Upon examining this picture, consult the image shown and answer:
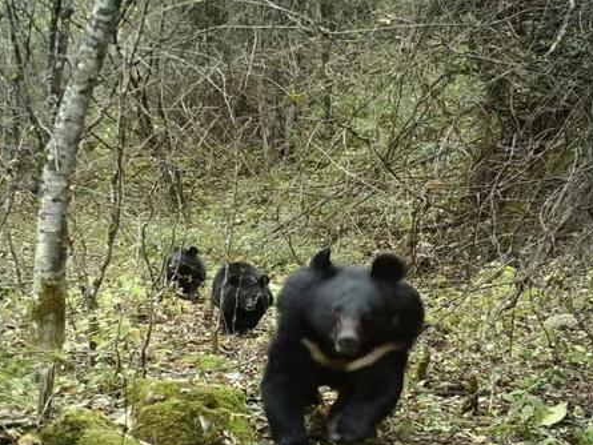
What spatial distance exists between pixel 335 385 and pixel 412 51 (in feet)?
10.6

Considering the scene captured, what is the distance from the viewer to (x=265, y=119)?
11.2 meters

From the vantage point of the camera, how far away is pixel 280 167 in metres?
11.1

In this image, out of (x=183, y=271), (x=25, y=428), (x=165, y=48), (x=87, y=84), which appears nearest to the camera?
(x=25, y=428)

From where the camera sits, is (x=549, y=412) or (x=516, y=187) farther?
(x=516, y=187)

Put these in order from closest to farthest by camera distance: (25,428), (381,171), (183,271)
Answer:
1. (25,428)
2. (381,171)
3. (183,271)

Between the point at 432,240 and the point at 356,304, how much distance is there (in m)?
4.62

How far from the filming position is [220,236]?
506 inches

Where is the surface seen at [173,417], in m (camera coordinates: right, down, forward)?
(-0.66, 1.06, 5.03)

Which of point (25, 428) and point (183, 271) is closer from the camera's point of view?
point (25, 428)

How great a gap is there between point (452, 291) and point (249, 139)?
494 cm

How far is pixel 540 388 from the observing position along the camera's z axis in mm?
6601

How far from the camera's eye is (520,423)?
573 cm

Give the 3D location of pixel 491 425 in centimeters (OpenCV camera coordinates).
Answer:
(122, 127, 584)

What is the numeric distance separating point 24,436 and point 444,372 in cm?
379

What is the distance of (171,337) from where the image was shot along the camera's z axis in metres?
8.69

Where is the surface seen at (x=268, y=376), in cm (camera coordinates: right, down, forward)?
(-17, 92, 555)

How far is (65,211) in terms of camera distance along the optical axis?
6111mm

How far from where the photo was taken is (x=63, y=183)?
6021 mm

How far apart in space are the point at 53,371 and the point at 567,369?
3.88 meters

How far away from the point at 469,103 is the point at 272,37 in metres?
5.76

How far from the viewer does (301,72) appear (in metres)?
10.8

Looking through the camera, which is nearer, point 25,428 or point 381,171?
point 25,428
